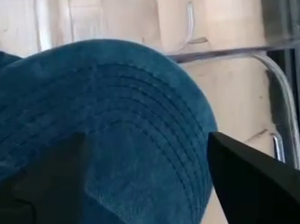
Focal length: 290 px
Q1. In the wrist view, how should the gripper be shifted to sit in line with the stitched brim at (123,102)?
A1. Needs 0.8 centimeters to the left and 1.5 centimeters up to point at the stitched brim at (123,102).

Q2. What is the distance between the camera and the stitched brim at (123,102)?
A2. Estimated at 10.8 centimeters.

